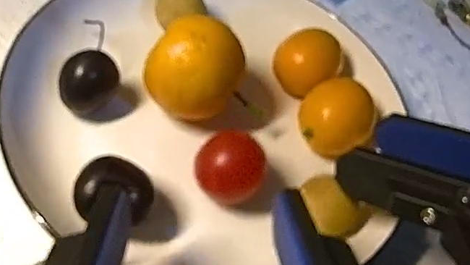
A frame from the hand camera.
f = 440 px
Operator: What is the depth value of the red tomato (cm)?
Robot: 15.4 centimeters
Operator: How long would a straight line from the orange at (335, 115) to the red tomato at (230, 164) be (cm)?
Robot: 5.4 centimeters
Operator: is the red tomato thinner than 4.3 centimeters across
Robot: yes
